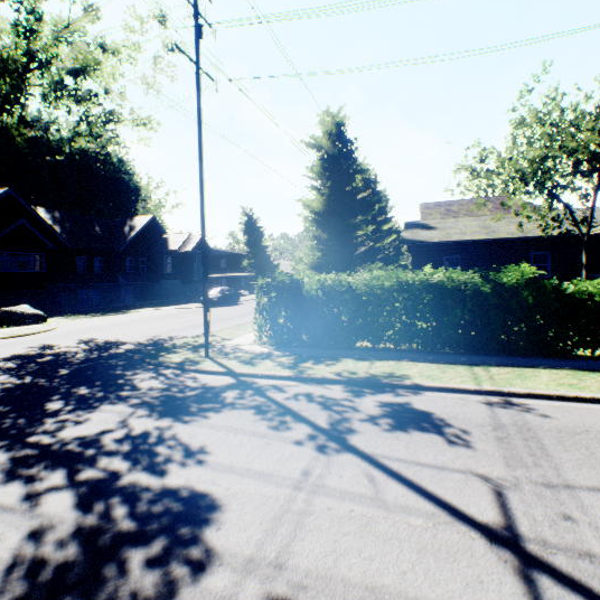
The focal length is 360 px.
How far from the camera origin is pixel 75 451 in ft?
17.3

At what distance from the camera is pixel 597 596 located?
9.40 ft

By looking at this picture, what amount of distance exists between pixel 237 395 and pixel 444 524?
4.84m

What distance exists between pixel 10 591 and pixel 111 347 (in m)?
11.5

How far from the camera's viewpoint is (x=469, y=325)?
34.4ft

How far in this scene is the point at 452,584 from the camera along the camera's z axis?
2.97 metres

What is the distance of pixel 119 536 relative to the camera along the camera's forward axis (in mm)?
3531

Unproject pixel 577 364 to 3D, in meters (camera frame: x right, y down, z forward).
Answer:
(6.84, 1.57, 9.14)

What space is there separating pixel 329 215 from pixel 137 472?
14801 millimetres

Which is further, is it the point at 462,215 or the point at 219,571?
the point at 462,215

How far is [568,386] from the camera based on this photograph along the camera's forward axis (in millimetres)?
7422

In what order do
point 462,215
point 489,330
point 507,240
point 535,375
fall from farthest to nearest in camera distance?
point 462,215
point 507,240
point 489,330
point 535,375

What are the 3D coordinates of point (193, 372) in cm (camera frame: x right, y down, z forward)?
(-286, 191, 962)

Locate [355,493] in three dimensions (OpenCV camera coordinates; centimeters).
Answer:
(62, 216, 418)

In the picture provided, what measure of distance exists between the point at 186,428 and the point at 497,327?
8.67 m

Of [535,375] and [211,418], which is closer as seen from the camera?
[211,418]

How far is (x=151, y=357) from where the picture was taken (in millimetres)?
11030

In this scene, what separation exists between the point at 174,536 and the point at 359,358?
7.33 m

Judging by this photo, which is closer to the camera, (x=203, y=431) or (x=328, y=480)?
(x=328, y=480)

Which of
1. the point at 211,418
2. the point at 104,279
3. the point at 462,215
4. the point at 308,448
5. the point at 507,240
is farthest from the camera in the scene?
the point at 462,215

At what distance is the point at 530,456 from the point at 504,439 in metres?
0.50

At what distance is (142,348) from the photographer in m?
13.0

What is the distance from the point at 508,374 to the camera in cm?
837
